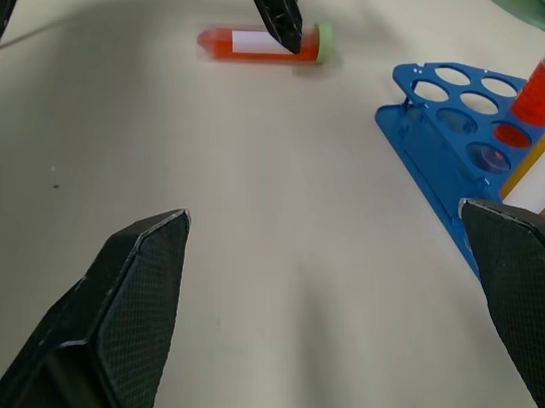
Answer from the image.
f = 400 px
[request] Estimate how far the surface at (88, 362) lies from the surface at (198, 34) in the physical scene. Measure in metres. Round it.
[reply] About 0.35 m
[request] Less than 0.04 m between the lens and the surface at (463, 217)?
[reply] No
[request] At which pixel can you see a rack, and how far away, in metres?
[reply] (443, 125), 0.24 m
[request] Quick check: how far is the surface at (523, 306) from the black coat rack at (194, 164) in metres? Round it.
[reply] I don't see a black coat rack.
